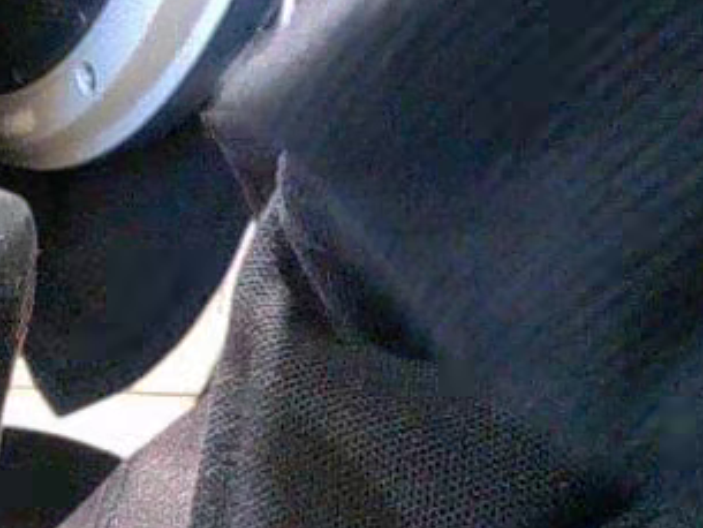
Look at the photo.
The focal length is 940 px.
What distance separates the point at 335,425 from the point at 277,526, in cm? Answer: 1.2cm.
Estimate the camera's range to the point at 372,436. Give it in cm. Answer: 9.3cm.
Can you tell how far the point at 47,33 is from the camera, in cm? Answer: 31.1cm.
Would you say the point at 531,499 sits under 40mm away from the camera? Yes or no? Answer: No.
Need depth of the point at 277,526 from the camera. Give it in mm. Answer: 96mm.
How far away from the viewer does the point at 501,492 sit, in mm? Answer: 92mm.
